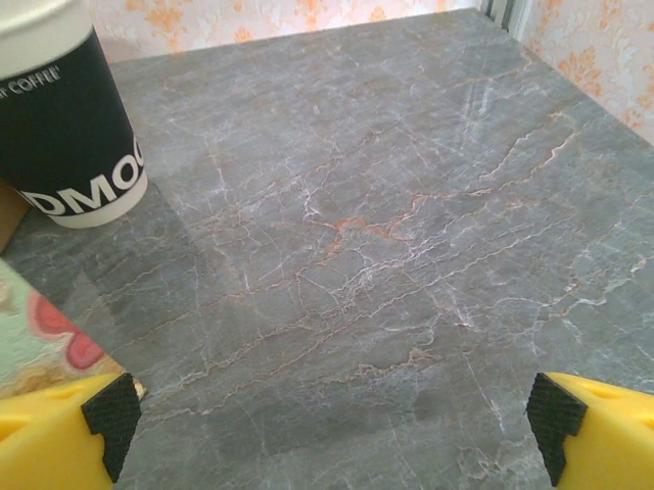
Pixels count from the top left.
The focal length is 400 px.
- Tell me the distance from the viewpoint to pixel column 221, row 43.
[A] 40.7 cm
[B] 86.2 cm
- [A] 40.7 cm
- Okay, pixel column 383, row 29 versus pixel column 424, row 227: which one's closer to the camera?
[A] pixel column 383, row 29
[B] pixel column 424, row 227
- [B] pixel column 424, row 227
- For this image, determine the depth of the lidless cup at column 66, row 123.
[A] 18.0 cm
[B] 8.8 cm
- [A] 18.0 cm
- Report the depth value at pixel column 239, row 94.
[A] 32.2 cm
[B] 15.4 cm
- [A] 32.2 cm
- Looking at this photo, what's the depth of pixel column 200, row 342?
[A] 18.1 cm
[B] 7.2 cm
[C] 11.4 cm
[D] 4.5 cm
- [A] 18.1 cm
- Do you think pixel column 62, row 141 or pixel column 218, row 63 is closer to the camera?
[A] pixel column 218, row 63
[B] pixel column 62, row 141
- [B] pixel column 62, row 141
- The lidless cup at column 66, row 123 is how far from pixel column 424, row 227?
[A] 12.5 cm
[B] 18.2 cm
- [B] 18.2 cm
